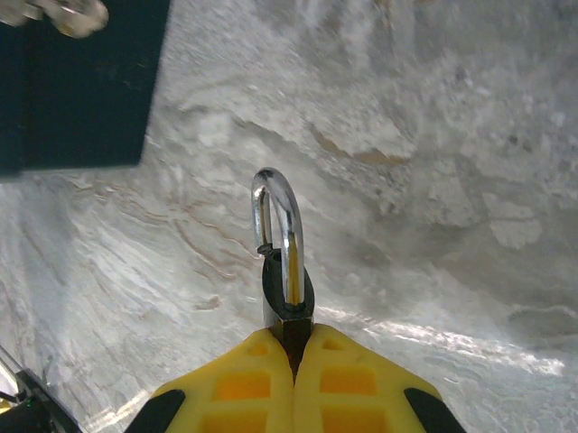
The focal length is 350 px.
Prompt: What's the range from the camera to the silvery shackle near x=282, y=209 (cm)?
Response: 8.0 cm

Prompt: What's the range from the camera to the padlock near x=286, y=290 (cm)?
Response: 8.5 cm

Prompt: What's the range from the camera to the spot at x=133, y=59 (cm)?
Response: 17.5 cm

Prompt: What's the range from the camera to the spot at x=163, y=361 (cm)?
Response: 23.5 cm

Prompt: What's the range from the camera to the spot at x=350, y=185 (cm)?
Response: 12.3 cm

Prompt: What's the range from the camera to the spot at x=381, y=134 (cm)?
Response: 11.3 cm

Prompt: Which one is more distant from the lens: the spot at x=132, y=133 or the spot at x=118, y=274?
Response: the spot at x=118, y=274

Prompt: Based on this photo, what's the distance between the padlock near x=286, y=290 and the spot at x=350, y=185 (cm)?
Response: 5.3 cm

